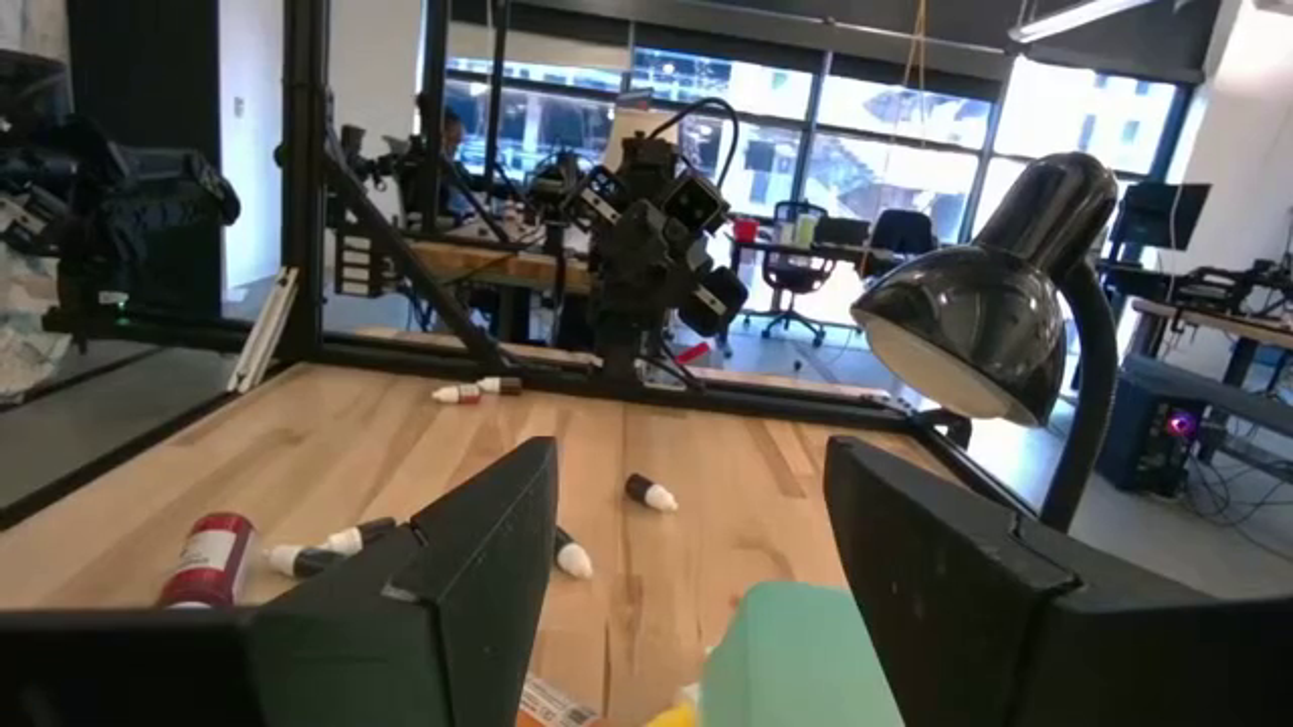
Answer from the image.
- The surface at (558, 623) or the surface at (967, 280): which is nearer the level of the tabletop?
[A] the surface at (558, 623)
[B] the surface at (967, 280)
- A
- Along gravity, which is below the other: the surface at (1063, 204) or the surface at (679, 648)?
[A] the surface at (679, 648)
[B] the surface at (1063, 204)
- A
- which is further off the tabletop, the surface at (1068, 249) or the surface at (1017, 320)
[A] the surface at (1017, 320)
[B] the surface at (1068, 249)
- B
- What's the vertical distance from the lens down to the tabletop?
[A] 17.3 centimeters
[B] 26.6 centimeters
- B
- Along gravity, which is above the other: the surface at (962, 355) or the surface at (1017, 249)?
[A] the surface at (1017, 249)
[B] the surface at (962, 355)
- A
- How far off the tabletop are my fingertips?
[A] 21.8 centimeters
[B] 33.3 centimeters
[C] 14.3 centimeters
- A
